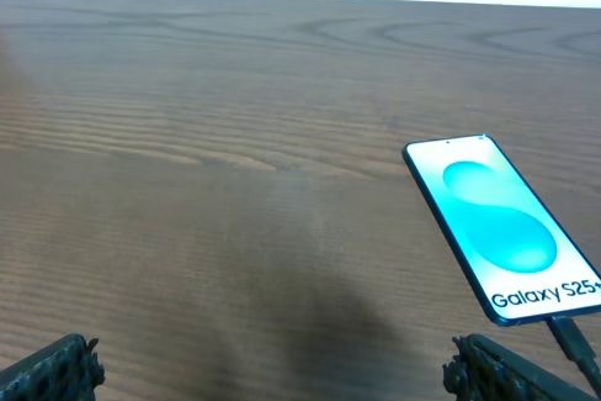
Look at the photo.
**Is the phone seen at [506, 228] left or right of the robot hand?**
right

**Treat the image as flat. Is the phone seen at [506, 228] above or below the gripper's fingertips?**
above

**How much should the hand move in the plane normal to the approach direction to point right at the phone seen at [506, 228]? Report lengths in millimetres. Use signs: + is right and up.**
(159, -51)

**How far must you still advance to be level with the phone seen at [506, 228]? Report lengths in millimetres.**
164

